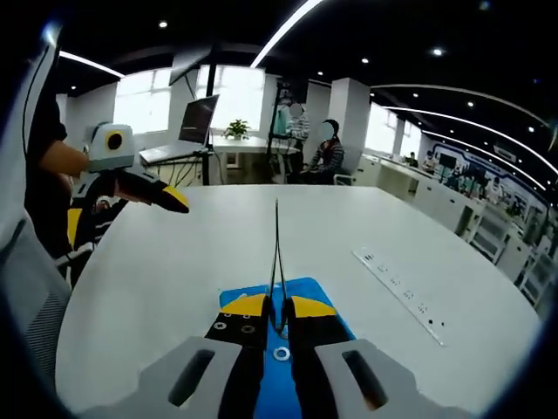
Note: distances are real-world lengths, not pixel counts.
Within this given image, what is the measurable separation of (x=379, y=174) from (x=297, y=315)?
3.12 meters

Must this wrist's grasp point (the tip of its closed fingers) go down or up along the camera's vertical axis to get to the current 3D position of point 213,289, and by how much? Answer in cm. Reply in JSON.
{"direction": "down", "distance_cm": 5.1}

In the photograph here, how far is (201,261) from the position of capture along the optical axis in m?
0.29

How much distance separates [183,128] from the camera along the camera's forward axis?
0.80 m

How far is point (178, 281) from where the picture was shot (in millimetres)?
242

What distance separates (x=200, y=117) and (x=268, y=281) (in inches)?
29.56

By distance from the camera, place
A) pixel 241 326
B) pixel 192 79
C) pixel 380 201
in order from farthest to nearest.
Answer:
pixel 192 79, pixel 380 201, pixel 241 326

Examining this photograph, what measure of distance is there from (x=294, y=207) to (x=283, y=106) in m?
1.56

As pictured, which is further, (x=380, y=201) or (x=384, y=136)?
(x=384, y=136)

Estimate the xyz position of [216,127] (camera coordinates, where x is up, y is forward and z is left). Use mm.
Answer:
(1982, 3722, 1455)

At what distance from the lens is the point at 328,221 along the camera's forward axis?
49.4 cm

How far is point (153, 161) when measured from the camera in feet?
1.70

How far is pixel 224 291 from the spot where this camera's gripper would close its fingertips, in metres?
0.09

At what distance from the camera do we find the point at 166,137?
3481 mm

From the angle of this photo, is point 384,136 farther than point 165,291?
Yes

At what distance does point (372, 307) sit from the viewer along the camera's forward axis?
0.24m

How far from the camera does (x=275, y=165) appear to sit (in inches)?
91.98

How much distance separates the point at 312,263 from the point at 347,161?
205.9cm

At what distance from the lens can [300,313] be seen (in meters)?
0.09

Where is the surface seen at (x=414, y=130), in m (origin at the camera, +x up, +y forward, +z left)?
(2.990, 4.823, -4.853)

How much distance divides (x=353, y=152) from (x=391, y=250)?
1983 millimetres

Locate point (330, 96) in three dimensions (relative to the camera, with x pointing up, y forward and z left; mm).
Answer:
(2893, 3771, -1258)

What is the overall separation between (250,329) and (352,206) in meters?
0.62

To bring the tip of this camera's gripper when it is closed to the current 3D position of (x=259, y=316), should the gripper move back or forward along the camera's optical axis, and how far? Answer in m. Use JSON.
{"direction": "back", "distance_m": 0.044}

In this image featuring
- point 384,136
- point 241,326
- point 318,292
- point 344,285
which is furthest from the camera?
point 384,136

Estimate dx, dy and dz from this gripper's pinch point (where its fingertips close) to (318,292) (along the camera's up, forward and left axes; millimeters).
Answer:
(-36, 82, -43)

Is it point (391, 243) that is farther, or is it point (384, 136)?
point (384, 136)
